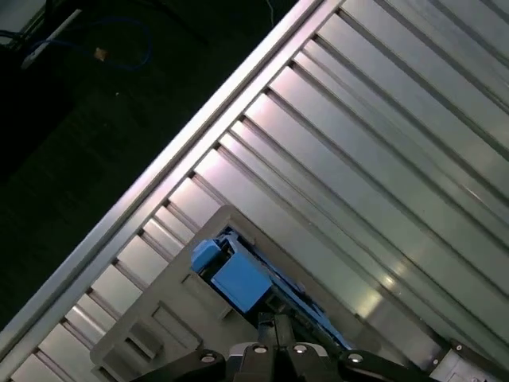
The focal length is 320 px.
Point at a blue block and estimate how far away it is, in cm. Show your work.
Location: (241, 278)
Edge pixels: (225, 264), (259, 298)
Size in pixels = sqrt((259 - 225)^2 + (298 - 264)^2) = 48 px
Actual size ≈ 2.6 cm
Distance = focal length * actual size / size in pixels = 320 * 2.6 / 48 = 17.3 cm
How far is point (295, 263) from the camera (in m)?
0.33
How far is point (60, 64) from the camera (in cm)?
114.0
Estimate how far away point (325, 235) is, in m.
0.33
